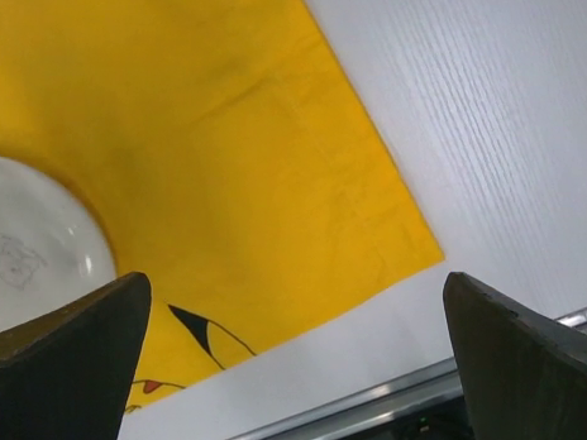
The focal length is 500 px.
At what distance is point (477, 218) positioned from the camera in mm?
371

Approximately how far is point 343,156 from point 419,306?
0.14 meters

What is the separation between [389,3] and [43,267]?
1.130ft

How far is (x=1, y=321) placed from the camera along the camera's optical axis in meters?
0.44

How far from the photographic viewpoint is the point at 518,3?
1.050 ft

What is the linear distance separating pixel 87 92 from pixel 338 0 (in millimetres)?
196

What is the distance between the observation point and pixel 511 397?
10.2cm

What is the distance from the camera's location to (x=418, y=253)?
1.261 feet

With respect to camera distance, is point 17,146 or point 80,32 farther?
point 17,146

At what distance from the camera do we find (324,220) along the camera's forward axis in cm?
38.4

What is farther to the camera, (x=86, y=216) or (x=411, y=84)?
(x=86, y=216)

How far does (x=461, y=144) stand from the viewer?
1.162 feet

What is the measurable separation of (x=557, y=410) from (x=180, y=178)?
1.101 feet

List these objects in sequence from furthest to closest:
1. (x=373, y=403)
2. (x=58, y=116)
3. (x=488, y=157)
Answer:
(x=373, y=403)
(x=58, y=116)
(x=488, y=157)

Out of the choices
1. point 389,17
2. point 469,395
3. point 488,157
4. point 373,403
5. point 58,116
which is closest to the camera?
point 469,395

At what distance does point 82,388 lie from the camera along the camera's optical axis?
10.5 cm

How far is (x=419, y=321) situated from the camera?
0.41 metres

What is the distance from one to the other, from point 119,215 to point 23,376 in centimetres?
33.2

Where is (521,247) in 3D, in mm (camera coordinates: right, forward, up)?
(175, 374, -21)

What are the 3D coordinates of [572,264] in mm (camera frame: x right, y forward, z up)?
(216, 375, -35)

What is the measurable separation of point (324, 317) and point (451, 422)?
5.60 inches

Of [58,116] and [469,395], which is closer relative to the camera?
[469,395]

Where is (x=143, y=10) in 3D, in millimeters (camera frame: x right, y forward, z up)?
(-105, 347, 147)
